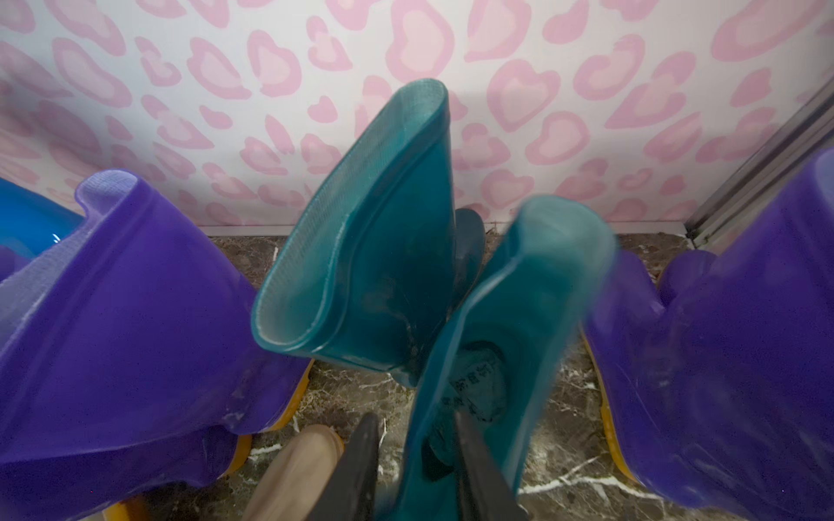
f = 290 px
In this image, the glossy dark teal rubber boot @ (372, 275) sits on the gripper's left.
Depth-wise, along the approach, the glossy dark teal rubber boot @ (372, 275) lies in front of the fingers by 8.5 centimeters.
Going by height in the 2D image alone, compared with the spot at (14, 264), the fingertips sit lower.
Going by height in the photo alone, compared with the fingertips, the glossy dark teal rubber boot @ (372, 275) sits higher.
